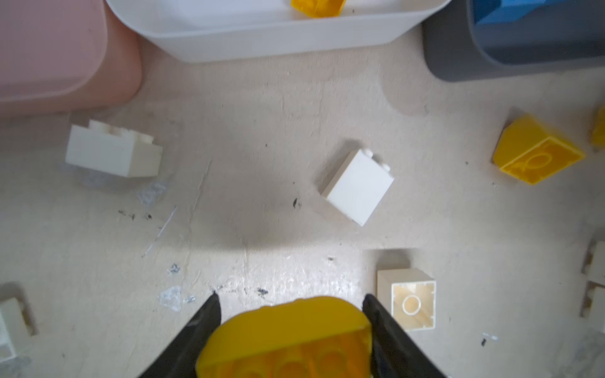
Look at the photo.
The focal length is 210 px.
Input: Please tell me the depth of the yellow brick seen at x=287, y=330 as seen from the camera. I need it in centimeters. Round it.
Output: 7 cm or so.
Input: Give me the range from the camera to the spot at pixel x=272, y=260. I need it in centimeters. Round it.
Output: The depth is 15 cm.
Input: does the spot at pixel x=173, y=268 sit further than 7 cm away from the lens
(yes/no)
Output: Yes
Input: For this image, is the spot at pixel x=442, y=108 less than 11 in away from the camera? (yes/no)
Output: Yes
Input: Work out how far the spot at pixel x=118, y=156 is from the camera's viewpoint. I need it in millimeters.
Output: Depth: 112 mm.
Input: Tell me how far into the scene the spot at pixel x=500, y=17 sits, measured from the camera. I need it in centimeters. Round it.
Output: 15 cm, roughly.
